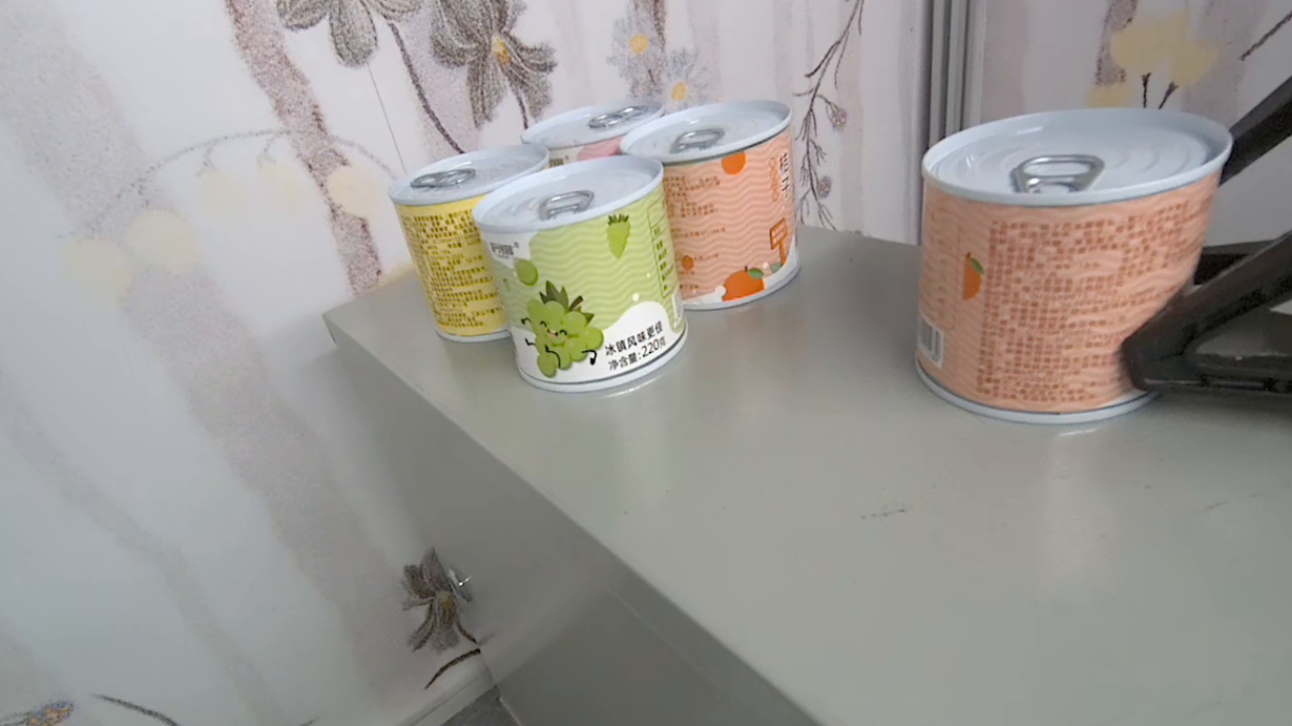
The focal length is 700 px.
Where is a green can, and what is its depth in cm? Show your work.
Pixel: (574, 229)
Endpoints: (501, 293), (672, 258)
Size in pixels = sqrt((672 - 501)^2 + (293 - 258)^2) = 175 px
Real size ≈ 6.5 cm
Distance from the camera = focal length * real size / size in pixels = 700 * 6.5 / 175 = 26.0 cm
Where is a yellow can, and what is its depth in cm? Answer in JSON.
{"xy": [434, 194], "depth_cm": 30.7}
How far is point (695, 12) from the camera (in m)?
0.597
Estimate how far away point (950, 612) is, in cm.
16.1
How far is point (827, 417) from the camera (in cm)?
23.0
